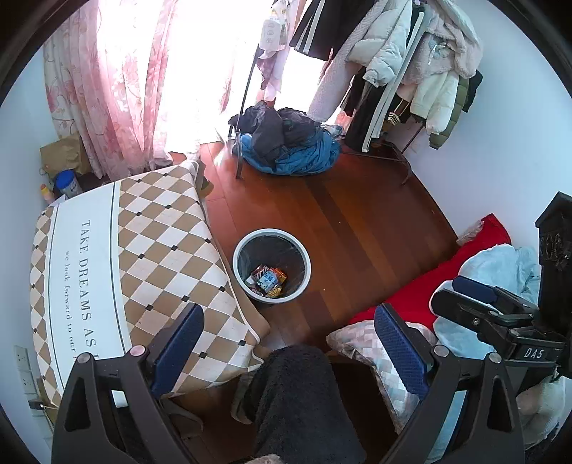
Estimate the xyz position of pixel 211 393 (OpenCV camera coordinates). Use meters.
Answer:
(-0.290, 0.570, 0.653)

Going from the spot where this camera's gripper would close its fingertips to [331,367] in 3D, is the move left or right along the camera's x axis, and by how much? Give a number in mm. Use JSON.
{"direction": "right", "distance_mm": 90}

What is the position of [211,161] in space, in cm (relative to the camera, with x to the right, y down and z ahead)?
(-46.5, -49.9, 121.2)

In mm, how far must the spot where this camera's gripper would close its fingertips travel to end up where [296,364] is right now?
314

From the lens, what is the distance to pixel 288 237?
0.76 m

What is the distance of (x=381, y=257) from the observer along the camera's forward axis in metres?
1.20

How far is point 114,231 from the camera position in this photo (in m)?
0.42

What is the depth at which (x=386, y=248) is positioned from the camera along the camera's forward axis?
1245 millimetres

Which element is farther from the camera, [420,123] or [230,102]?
[420,123]

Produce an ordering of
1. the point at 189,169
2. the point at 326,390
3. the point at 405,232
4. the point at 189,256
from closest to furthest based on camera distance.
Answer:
the point at 326,390 → the point at 189,256 → the point at 189,169 → the point at 405,232

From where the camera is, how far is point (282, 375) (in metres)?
0.36

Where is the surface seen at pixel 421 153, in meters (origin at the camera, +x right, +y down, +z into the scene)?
(1.198, -0.806, 1.581)

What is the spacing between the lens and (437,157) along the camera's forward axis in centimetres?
144.2

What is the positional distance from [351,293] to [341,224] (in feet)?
1.35

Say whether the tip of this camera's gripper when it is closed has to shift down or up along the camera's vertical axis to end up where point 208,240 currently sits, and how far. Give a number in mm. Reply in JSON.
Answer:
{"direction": "up", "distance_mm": 40}

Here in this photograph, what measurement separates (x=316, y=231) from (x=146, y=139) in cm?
104.9

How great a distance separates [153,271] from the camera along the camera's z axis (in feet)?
1.36

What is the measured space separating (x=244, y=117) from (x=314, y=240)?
2.727 feet

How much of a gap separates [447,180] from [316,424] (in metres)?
1.94

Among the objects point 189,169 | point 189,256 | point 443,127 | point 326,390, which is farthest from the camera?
point 443,127

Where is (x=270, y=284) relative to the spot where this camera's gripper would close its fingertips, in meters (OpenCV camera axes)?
(-0.066, 0.121, 0.686)

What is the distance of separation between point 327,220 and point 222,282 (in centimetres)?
87.1

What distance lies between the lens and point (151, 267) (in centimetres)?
41.7

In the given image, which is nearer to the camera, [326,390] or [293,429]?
[293,429]

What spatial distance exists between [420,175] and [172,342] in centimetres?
214.8

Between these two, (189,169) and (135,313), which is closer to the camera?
(135,313)

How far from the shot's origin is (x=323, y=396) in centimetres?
32.9
